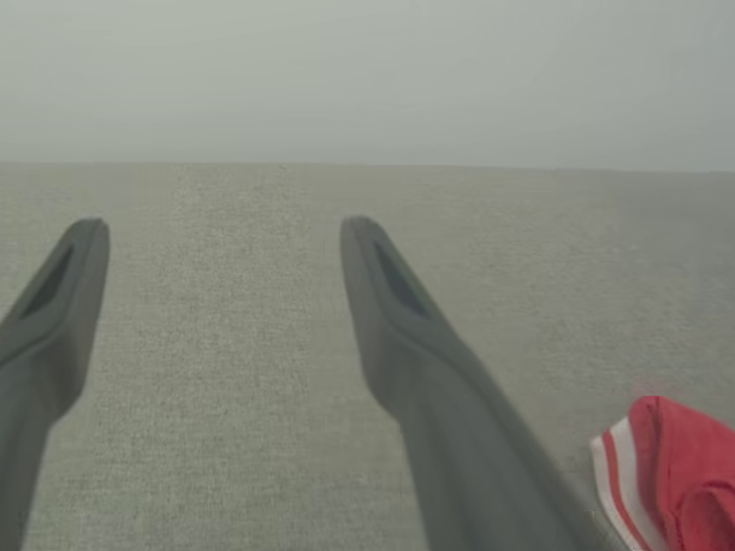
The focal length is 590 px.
| the spot at column 172, row 244 camera distance | 34 cm |
| farther of the spot at column 241, row 176 and the spot at column 454, row 289 | The spot at column 241, row 176 |
| range to the spot at column 591, row 440 | 28 cm |
| measured depth of the spot at column 469, row 490 | 7 cm |
| camera depth of the spot at column 288, row 458 | 24 cm |
| the spot at column 89, row 420 z distance from camera | 23 cm |
| dist the spot at column 172, row 244 to the spot at column 288, row 458 | 15 cm |
| the spot at column 469, row 490 / the spot at column 89, row 420 distance | 21 cm |
